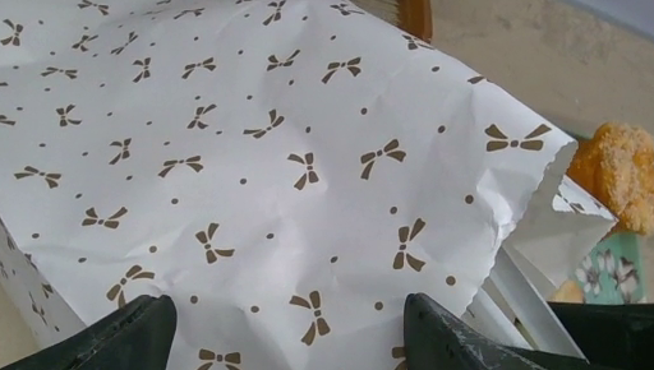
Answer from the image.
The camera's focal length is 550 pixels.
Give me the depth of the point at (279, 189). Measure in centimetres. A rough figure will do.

19cm.

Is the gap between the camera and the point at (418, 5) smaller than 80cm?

Yep.

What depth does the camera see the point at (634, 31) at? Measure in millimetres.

812mm.

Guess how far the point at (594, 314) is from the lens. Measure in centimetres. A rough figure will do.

23cm.

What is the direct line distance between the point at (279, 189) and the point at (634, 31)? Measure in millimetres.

807mm.

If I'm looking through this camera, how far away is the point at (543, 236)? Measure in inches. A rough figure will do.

9in.

